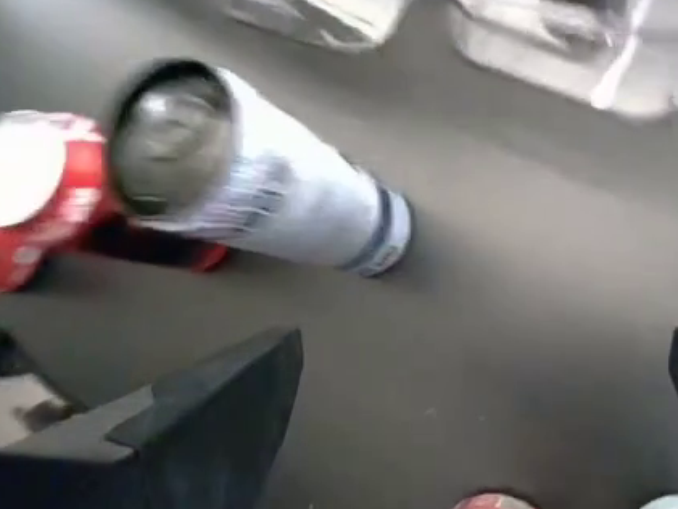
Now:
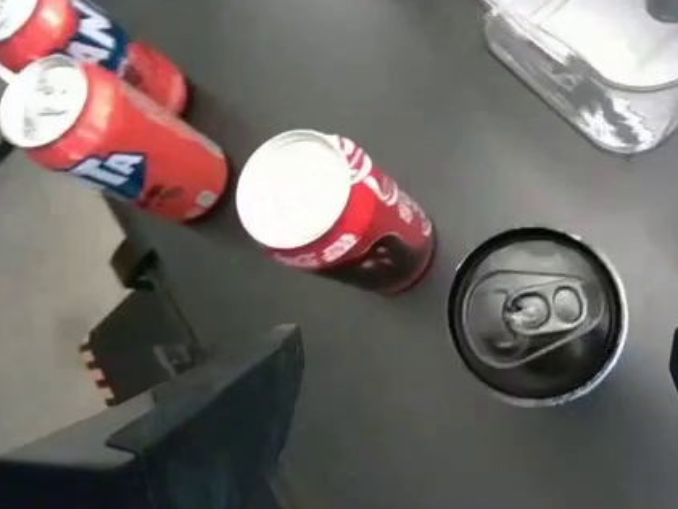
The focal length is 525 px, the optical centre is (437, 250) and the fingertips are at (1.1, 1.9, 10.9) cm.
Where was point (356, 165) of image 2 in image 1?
[66, 126]
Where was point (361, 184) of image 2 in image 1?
[79, 140]
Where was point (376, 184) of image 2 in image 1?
[100, 138]
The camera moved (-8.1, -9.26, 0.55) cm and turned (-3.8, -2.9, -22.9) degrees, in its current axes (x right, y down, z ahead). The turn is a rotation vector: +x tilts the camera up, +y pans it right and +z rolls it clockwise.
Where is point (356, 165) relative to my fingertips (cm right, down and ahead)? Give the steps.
In image 1: (66, 126)
Lens distortion: small
Without the rotation = (66, 126) rotated by (3.8, 2.9, 22.9) degrees = (178, -36)
Shift in y = -36 - 165 = -201 px
Pixels from centre = -36 - 250 = -286 px
Depth = (focal length * move down - pixels from centre * move ahead) / shift = (525 * (-9.26) - (-286) * 0.55) / (-201) = (-4861.5 - (-157.3)) / (-201) = -4704.2 / (-201) = 23.4 cm
Right of the camera = (x - centre x) * depth / focal length = (356 - 437) * 23.4 / 525 = -3.6 cm
Down from the camera = (y - centre y) * depth / focal length = (165 - 250) * 23.4 / 525 = -3.8 cm
Offset = (right, down, depth) - fingertips = (-3.6, -3.8, 23.4) - (1.1, 1.9, 10.9) = (-4.7, -5.7, 12.5) cm
Between the fingers? no
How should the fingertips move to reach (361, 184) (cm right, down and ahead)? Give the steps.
In image 1: (79, 140)
Lens distortion: small
Without the rotation = (79, 140) rotated by (3.8, 2.9, 22.9) degrees = (184, -18)
Shift in y = -18 - 184 = -202 px
Pixels from centre = -18 - 250 = -268 px
Depth = (focal length * move down - pixels from centre * move ahead) / shift = (525 * (-9.26) - (-268) * 0.55) / (-202) = (-4861.5 - (-147.4)) / (-202) = -4714.1 / (-202) = 23.3 cm
Right of the camera = (x - centre x) * depth / focal length = (361 - 437) * 23.3 / 525 = -3.4 cm
Down from the camera = (y - centre y) * depth / focal length = (184 - 250) * 23.3 / 525 = -2.9 cm
Offset = (right, down, depth) - fingertips = (-3.4, -2.9, 23.3) - (1.1, 1.9, 10.9) = (-4.5, -4.8, 12.4) cm
Between the fingers? no
